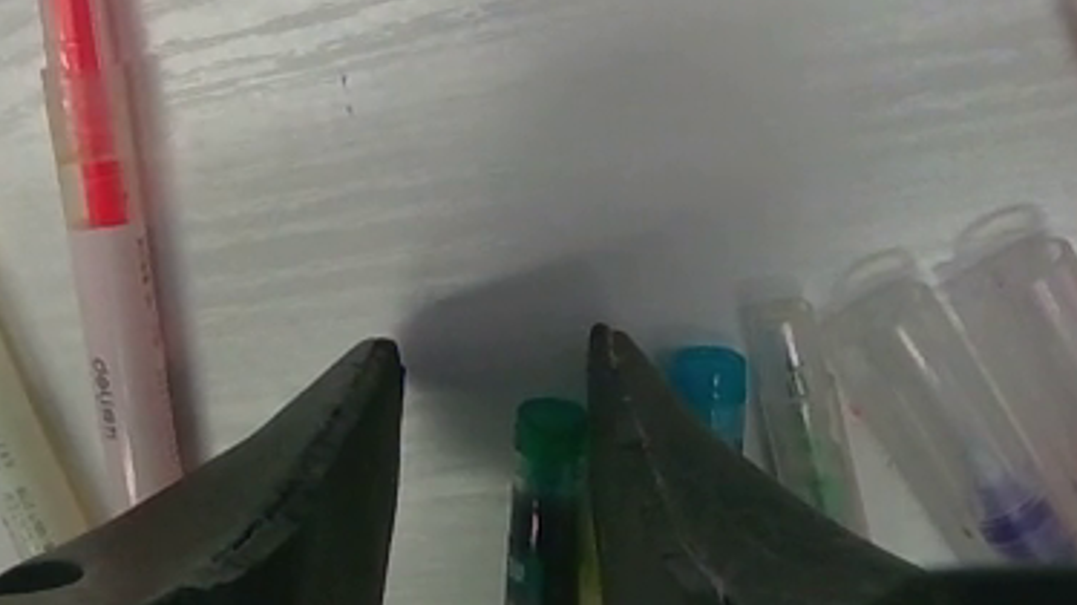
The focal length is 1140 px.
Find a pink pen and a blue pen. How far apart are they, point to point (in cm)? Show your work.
Pink pen: pixel (87, 90), depth ≈ 14.6 cm
Blue pen: pixel (920, 393), depth ≈ 14.0 cm
Difference in the image plane ≈ 11.1 cm
Depth difference = 14.6 - 14.0 = 0.6 cm
Total distance = √(difference in the image plane² + depth difference²) = √(11.1² + 0.6²) = 11.1 cm
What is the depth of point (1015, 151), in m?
0.13
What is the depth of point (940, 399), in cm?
13.9
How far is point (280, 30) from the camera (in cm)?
14.3
